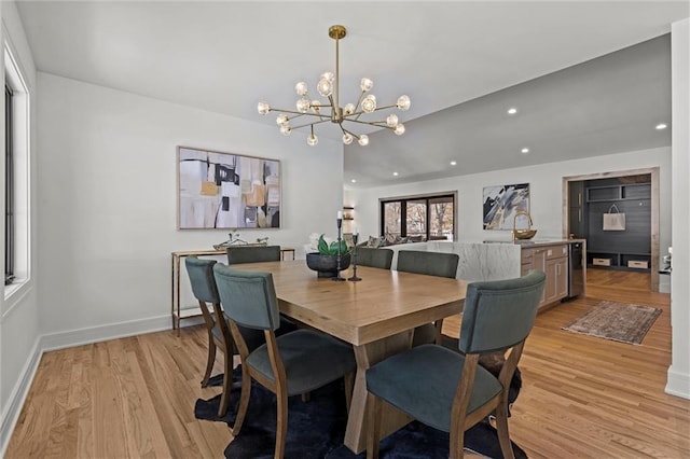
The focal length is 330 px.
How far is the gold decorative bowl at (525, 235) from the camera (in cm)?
455.1
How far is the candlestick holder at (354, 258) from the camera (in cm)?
216.4
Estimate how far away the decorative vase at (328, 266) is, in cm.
221.9
